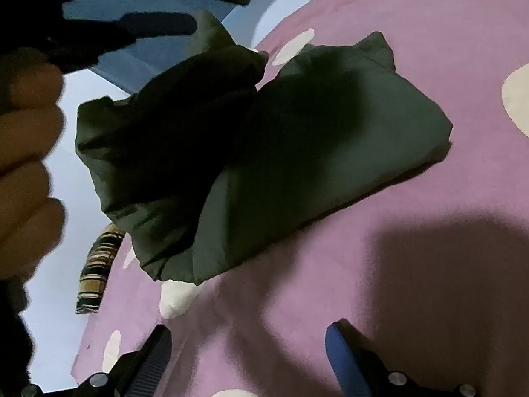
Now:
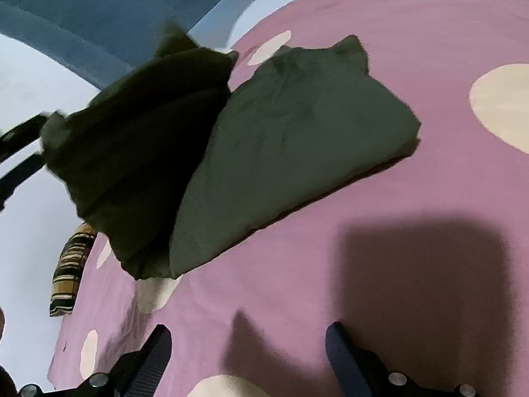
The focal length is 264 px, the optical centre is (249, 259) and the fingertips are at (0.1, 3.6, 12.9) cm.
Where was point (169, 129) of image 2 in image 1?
[197, 128]
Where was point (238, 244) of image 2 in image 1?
[259, 254]
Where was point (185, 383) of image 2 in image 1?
[201, 393]
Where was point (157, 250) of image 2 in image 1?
[179, 252]
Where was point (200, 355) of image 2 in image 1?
[217, 366]
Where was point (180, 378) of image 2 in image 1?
[196, 387]
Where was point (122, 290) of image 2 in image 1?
[146, 292]
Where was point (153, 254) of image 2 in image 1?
[175, 256]
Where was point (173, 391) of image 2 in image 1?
out of view
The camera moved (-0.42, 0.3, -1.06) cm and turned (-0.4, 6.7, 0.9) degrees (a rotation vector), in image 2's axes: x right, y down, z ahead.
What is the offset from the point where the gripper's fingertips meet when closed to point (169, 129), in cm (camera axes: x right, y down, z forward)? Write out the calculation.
Same point in image 1: (197, 128)
Lens distortion: too large to triangulate
Depth: about 19.2 cm
Right of the camera: about -6.6 cm
Down from the camera: about -10.7 cm
From the fingertips = (right, down, depth) - fingertips = (-6.6, -10.7, 19.2) - (0.1, 3.6, 12.9) = (-6.7, -14.3, 6.3) cm
Between the fingers? no
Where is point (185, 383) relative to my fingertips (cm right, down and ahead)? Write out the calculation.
Same point in image 1: (201, 393)
Lens distortion: too large to triangulate
Depth: about 16.1 cm
Right of the camera: about -4.4 cm
Down from the camera: about 8.4 cm
From the fingertips = (right, down, depth) - fingertips = (-4.4, 8.4, 16.1) - (0.1, 3.6, 12.9) = (-4.5, 4.8, 3.2) cm
Between the fingers? no
